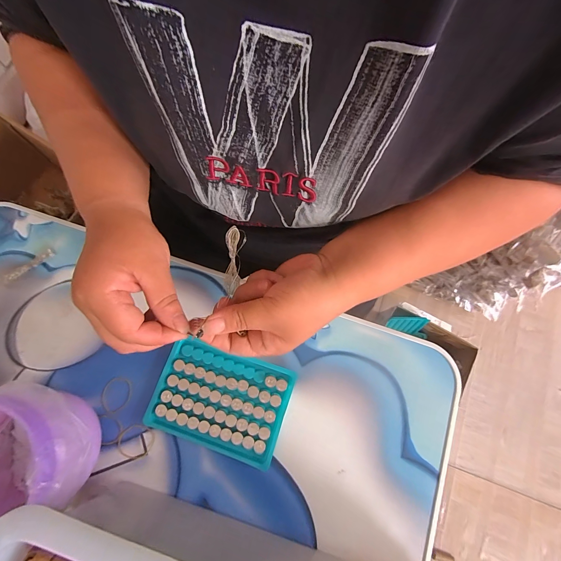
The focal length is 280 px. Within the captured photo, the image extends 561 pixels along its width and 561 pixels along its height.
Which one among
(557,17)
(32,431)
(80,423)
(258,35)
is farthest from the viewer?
(80,423)

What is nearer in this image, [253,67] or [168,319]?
[253,67]

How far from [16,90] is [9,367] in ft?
3.677

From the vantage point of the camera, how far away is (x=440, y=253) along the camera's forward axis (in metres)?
0.224

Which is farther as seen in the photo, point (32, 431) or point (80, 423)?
point (80, 423)

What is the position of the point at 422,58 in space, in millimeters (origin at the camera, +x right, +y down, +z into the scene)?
(69, -108, 134)

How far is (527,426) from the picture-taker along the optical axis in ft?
2.586

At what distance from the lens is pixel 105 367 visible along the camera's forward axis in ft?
0.968

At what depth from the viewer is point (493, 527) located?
2.425ft

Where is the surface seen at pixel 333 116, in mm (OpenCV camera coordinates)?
(33, -102, 172)

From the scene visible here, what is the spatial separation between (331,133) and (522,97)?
10.0 centimetres

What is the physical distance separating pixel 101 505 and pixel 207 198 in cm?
29.1

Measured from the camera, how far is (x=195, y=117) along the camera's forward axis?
180mm

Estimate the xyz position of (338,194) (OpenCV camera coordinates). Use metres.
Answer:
(0.044, -0.064, 0.208)

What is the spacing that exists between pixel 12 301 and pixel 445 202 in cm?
45.0

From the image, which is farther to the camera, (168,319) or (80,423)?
(80,423)

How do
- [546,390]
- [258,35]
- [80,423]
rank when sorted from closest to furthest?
[258,35] < [80,423] < [546,390]

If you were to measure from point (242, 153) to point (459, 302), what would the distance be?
839mm

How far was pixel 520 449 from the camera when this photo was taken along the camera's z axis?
774 mm

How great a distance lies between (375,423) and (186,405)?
0.193 meters

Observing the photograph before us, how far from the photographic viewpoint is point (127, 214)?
210mm

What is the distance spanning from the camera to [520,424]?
0.792 m

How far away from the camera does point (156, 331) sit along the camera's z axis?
204 mm
